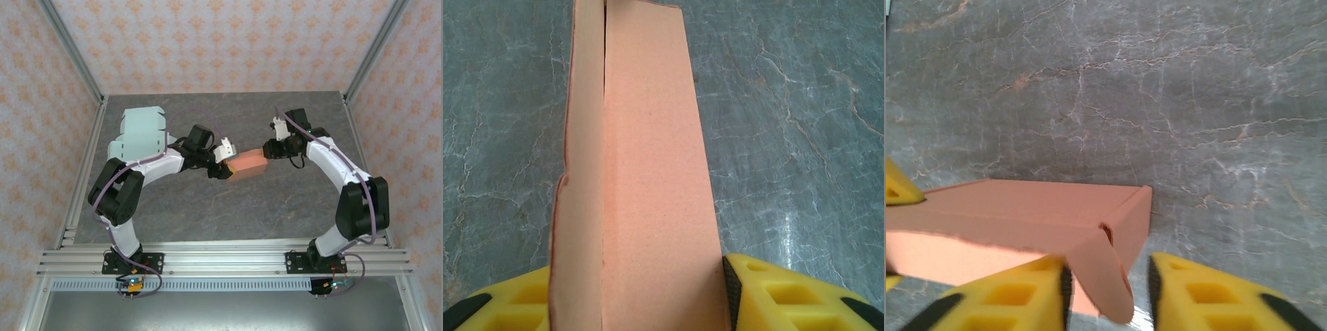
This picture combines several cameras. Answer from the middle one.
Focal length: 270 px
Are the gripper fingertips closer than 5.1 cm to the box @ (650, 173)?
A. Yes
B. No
A.
